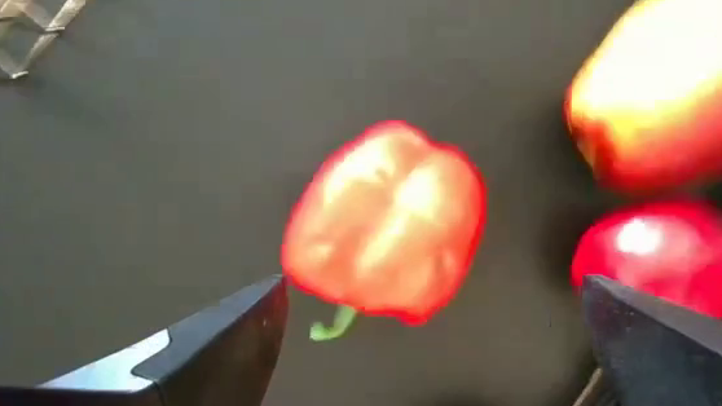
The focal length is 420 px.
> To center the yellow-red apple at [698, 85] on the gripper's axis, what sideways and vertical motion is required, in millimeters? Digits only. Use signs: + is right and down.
103, -51
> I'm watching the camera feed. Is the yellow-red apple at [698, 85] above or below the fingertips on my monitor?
above
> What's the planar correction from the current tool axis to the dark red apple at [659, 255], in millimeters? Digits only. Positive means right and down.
103, 21
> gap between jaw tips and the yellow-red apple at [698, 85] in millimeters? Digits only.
138
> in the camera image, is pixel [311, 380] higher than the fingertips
no
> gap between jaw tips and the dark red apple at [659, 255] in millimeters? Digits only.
130
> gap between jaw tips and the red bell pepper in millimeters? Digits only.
48
